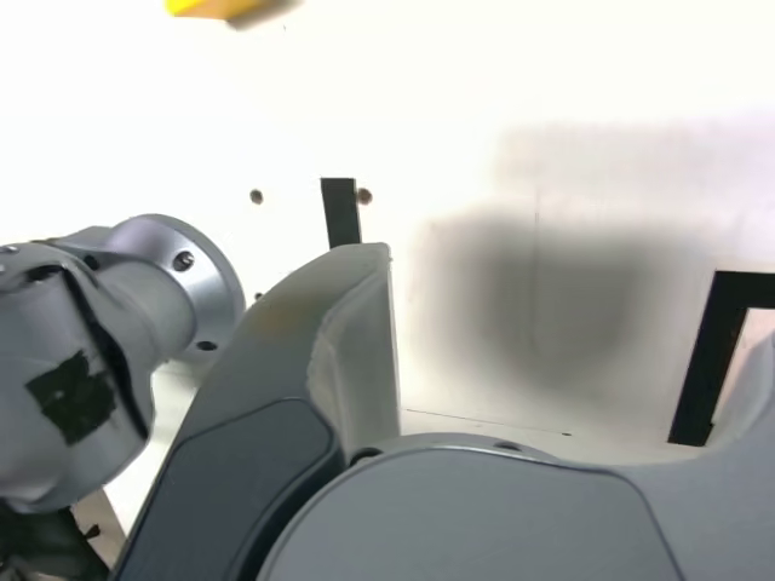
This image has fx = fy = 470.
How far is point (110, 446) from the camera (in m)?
0.24
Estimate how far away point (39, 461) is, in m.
0.21
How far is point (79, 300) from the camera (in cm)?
22.2
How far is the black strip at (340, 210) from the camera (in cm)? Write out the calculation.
True size ≈ 1.9 cm
Endpoints: (324, 213), (358, 208)
Apparent size = √((358 − 324)² + (213 − 208)²) = 34 px
Depth = focal length × true size ÷ apparent size = 470 × 1.9 ÷ 34 = 26.3 cm
